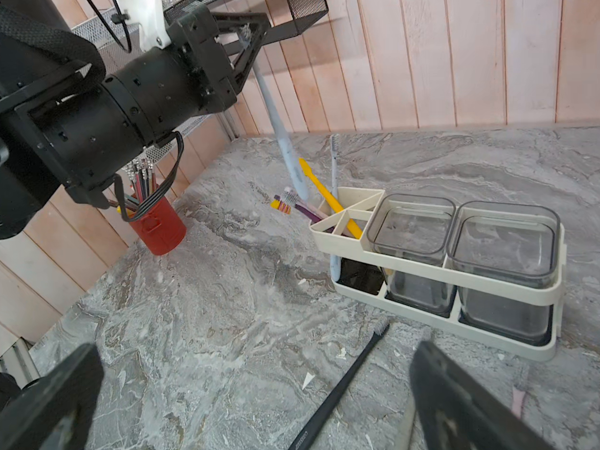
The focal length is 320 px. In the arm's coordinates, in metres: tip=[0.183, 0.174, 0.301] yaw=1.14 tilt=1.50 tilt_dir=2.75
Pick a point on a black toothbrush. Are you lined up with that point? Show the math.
Black toothbrush: pixel (312, 427)
Where the gripper would land, going straight down: below the picture
Offset right in the picture ≈ -0.073 m
Offset up in the picture ≈ 0.109 m
Picture right, in the arm's axes = (cos(yaw), sin(yaw)) = (cos(1.14), sin(1.14)) = (0.418, 0.909)
Picture up, in the arm's axes = (-sin(yaw), cos(yaw)) = (-0.909, 0.418)
Move = offset right · picture right + offset up · picture up = -0.073 · (0.418, 0.909) + 0.109 · (-0.909, 0.418) = (-0.130, -0.021) m
Goal = tip + move = (0.183, 0.174) + (-0.130, -0.021) = (0.053, 0.153) m
Distance to move = √((-0.130)² + (-0.021)²) = 0.132 m
Lined up (within 0.02 m)? 0.132 ≥ 0.02, so no
